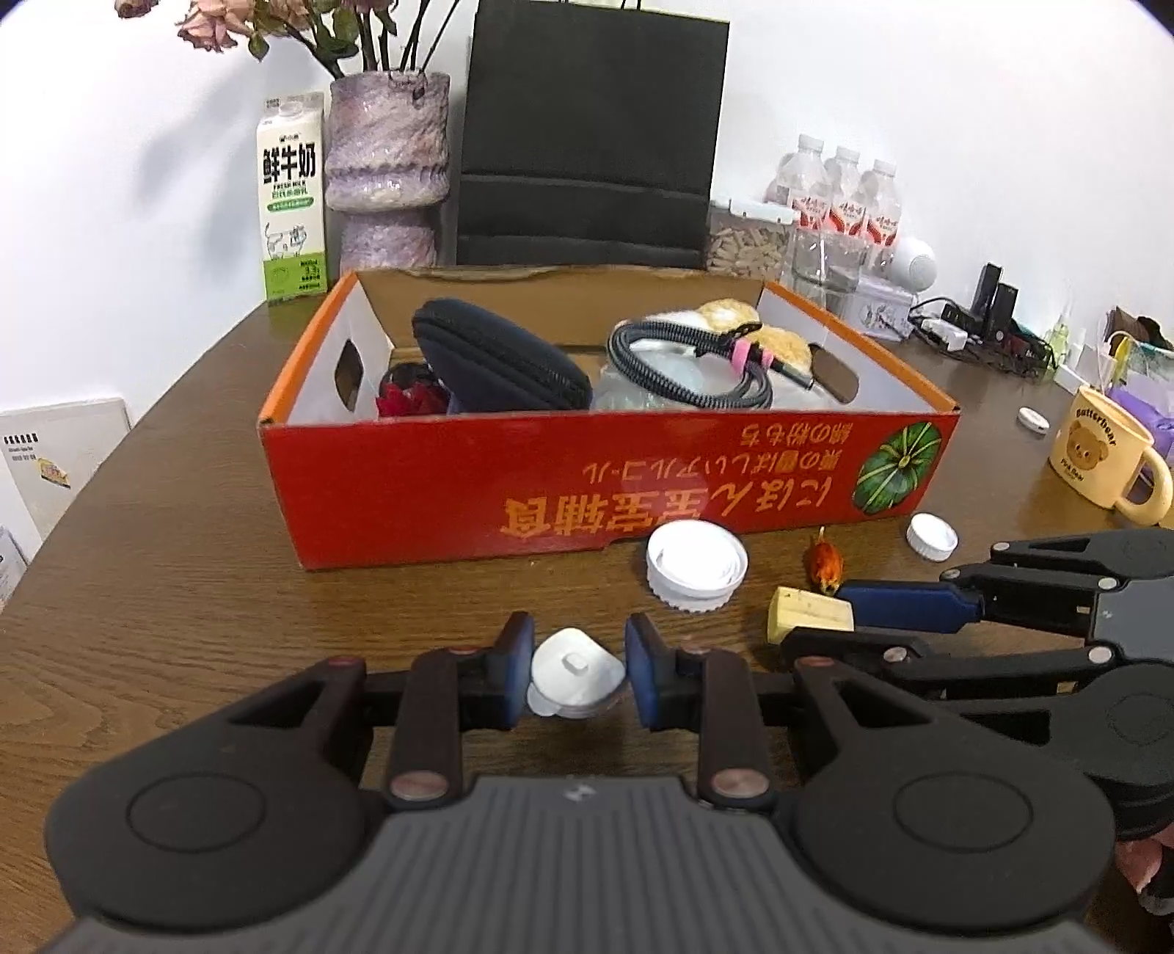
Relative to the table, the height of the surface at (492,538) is 15 mm.
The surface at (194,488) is 0 mm above the table.
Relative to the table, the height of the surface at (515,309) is 37 mm.
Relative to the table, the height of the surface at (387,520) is 29 mm.
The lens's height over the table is 161 mm.
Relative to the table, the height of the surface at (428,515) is 30 mm.
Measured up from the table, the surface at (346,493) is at 43 mm.
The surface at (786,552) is 0 mm above the table.
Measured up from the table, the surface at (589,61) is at 254 mm.
